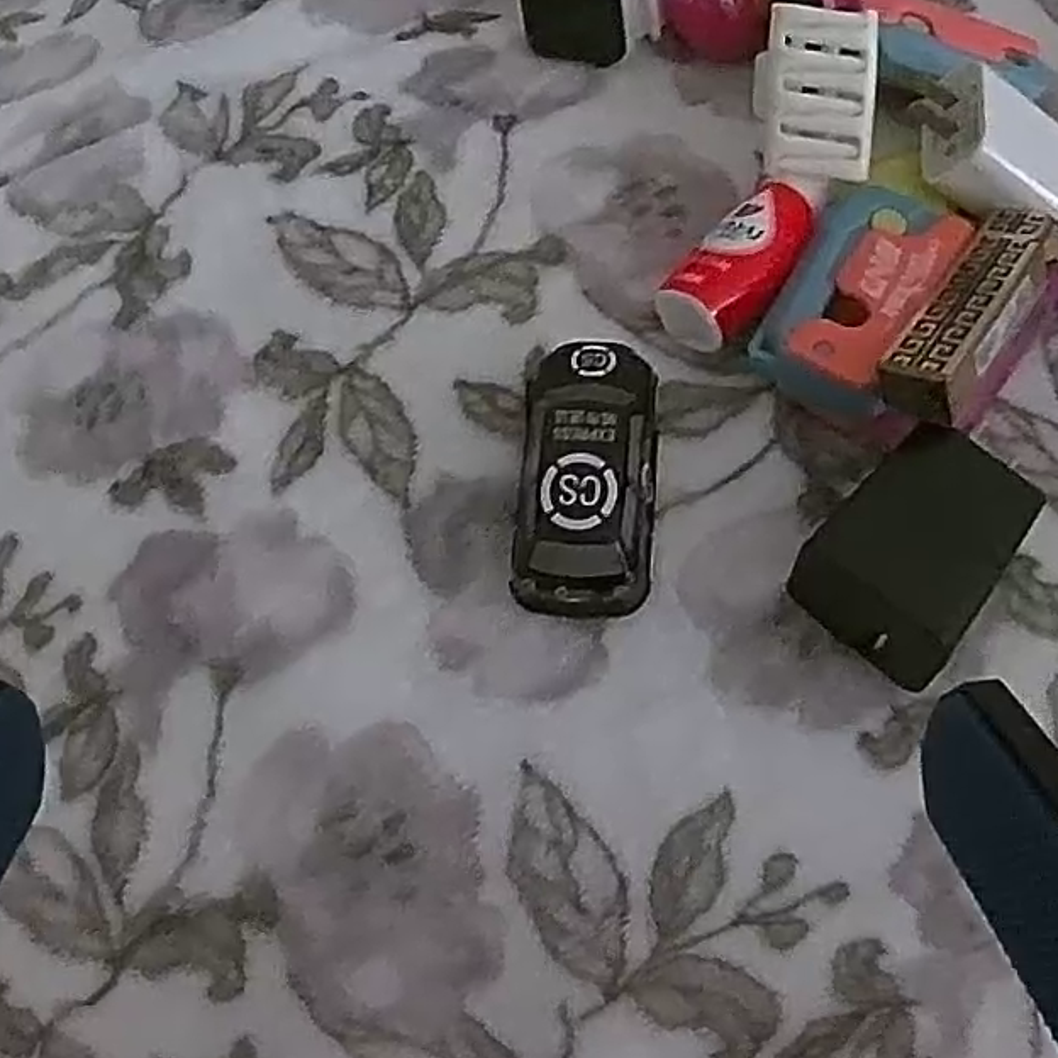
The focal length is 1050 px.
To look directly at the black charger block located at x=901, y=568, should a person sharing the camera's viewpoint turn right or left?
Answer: right
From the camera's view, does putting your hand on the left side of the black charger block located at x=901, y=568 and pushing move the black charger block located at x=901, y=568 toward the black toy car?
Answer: no
